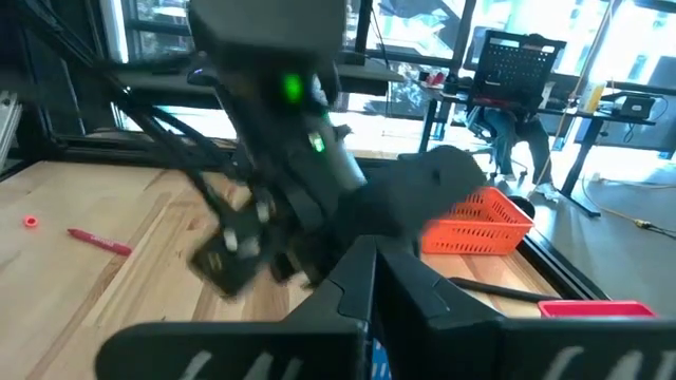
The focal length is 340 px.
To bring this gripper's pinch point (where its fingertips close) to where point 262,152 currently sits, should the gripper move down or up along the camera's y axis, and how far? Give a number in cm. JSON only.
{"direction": "up", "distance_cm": 3.9}

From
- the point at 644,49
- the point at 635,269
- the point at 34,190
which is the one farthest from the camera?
the point at 644,49

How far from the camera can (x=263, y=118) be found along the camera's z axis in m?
0.18

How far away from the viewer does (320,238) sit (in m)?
0.17

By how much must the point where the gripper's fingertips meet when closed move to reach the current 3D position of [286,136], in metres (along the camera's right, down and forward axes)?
(-0.040, -0.047, 0.068)

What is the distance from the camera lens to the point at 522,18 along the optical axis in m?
3.29

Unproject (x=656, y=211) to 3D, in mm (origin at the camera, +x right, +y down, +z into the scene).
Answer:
(2700, 176, 2925)

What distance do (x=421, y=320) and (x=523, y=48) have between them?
237.5 cm

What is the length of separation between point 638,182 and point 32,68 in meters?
4.61

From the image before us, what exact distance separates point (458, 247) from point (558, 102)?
2457mm

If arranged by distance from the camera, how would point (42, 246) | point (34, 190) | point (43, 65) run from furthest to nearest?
point (43, 65) → point (34, 190) → point (42, 246)

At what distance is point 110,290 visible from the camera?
12.49 inches

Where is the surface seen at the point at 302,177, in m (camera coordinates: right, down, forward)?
(-0.021, -0.007, 0.173)

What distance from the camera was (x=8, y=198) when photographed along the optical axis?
42.4cm

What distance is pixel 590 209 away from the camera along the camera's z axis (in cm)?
276.0

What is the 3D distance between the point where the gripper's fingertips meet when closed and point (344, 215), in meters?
0.06

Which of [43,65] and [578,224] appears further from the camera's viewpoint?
[578,224]

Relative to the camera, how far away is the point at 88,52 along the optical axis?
0.51 metres

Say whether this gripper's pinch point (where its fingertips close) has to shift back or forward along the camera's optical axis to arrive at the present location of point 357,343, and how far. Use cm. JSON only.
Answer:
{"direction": "back", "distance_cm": 7.4}

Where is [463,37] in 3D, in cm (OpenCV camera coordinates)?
(117.7, -152.1, 335.9)

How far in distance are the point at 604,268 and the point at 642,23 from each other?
2888 millimetres

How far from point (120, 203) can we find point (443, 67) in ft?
11.57

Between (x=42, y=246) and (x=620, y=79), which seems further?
(x=620, y=79)

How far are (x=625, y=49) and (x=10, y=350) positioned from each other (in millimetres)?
4751

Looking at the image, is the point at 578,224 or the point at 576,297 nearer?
the point at 576,297

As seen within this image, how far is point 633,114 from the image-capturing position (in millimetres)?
2434

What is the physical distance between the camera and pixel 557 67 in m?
2.12
